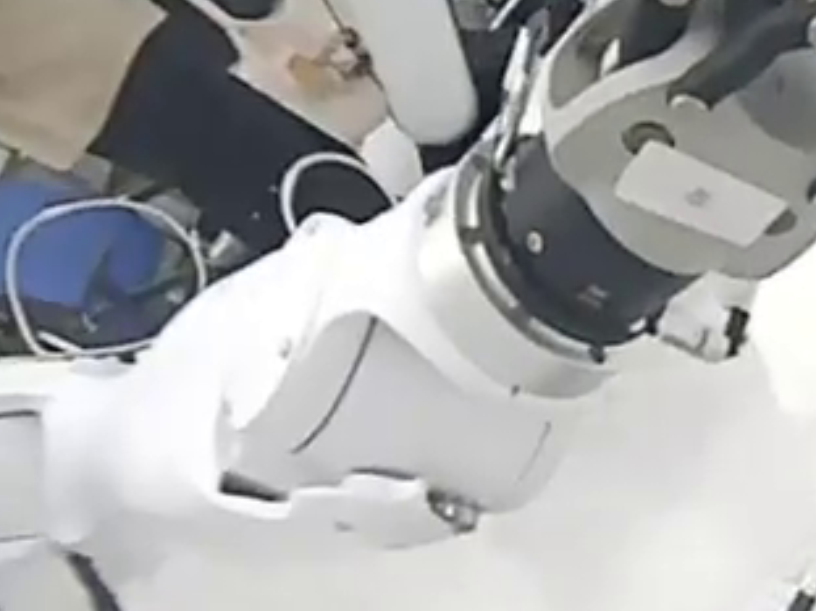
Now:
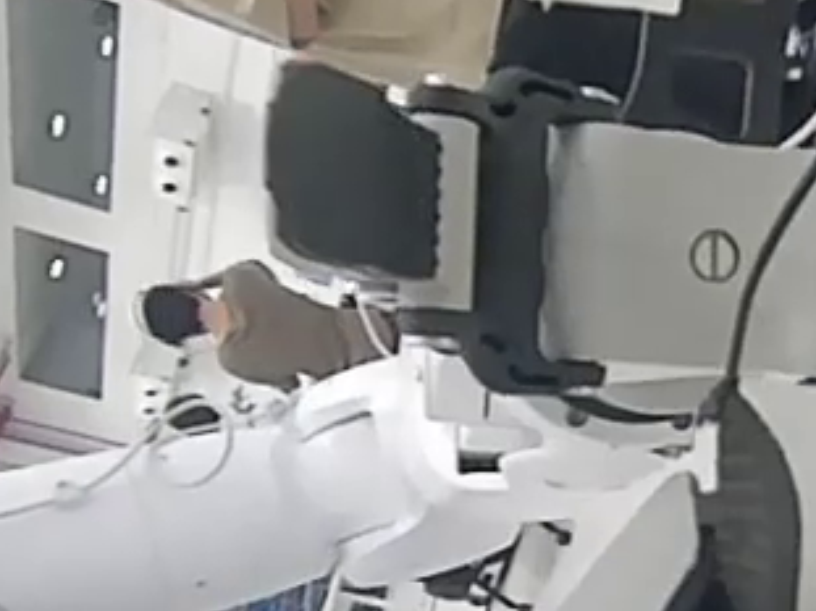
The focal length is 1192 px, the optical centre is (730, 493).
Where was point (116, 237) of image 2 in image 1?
out of view
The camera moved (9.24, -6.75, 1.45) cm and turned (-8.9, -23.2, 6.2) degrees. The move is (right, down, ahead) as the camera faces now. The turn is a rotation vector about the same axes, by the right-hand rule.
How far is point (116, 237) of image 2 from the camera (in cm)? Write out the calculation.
Same point in image 1: out of view, so can't triangulate
Depth ≈ 551.5 cm
